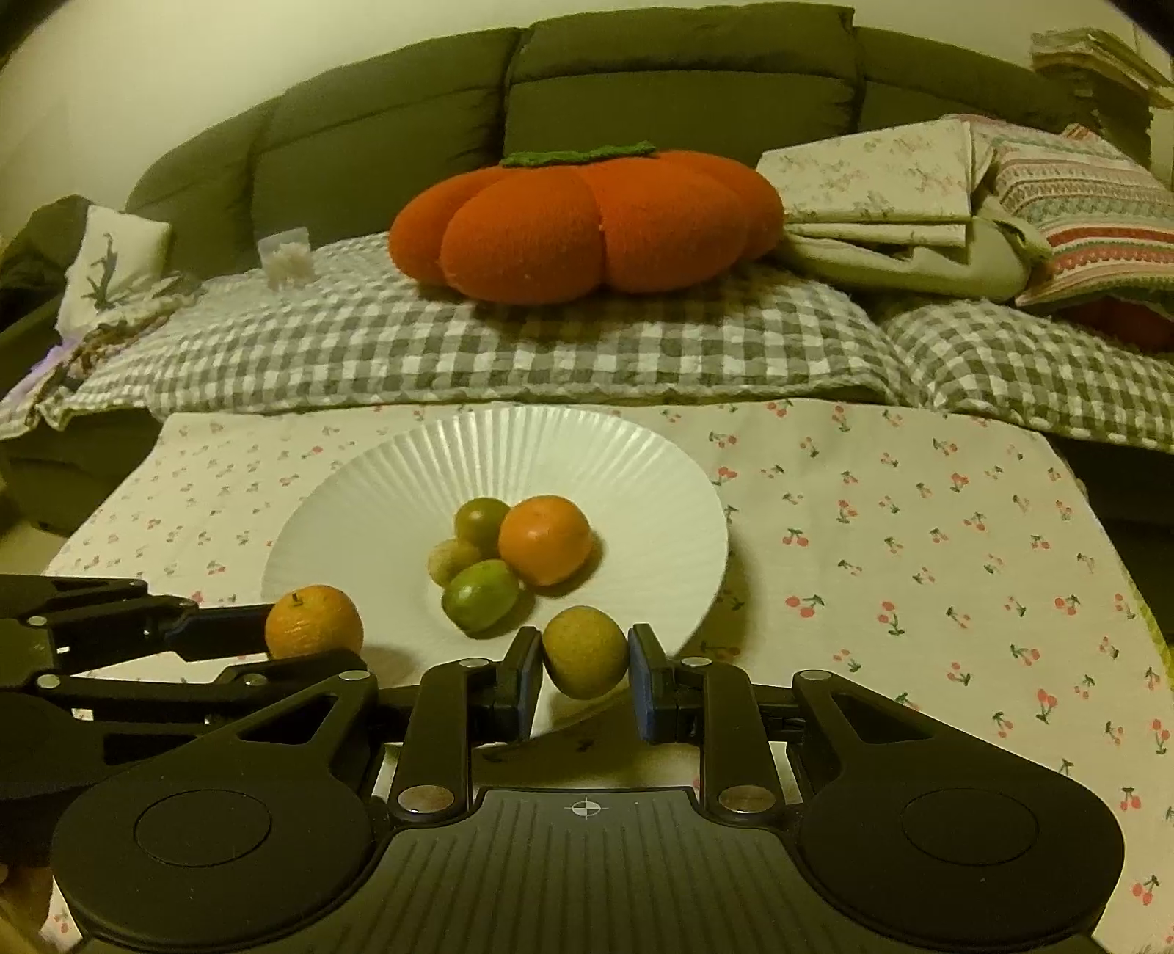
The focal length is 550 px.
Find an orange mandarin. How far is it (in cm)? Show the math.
Pixel: (545, 540)
Opposite edges: (512, 506), (578, 572)
Span in pixels = √((578 − 512)² + (572 − 506)²) = 93 px
Real span ≈ 4.2 cm
Depth = focal length × real span ÷ span in pixels = 550 × 4.2 ÷ 93 = 24.8 cm
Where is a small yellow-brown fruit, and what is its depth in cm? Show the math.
Pixel: (585, 652)
Opposite edges: (556, 614), (612, 688)
Span in pixels = √((612 − 556)² + (688 − 614)²) = 93 px
Real span ≈ 2.3 cm
Depth = focal length × real span ÷ span in pixels = 550 × 2.3 ÷ 93 = 13.6 cm
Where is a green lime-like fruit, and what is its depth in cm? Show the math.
Pixel: (481, 595)
Opposite edges: (453, 622), (511, 571)
Span in pixels = √((511 − 453)² + (622 − 571)²) = 77 px
Real span ≈ 3.3 cm
Depth = focal length × real span ÷ span in pixels = 550 × 3.3 ÷ 77 = 23.6 cm
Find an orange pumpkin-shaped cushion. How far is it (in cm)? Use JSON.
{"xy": [588, 221], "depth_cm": 35.0}
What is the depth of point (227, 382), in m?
0.440
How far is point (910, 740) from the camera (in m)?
0.066
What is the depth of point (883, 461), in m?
0.308
